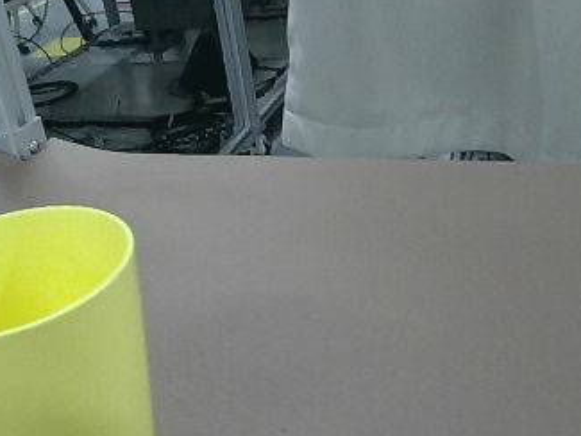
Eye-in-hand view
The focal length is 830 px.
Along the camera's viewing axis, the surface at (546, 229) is 38.9 cm out.
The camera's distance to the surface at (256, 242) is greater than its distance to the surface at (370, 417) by 11.8 cm.
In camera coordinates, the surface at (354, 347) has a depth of 34.0 cm.
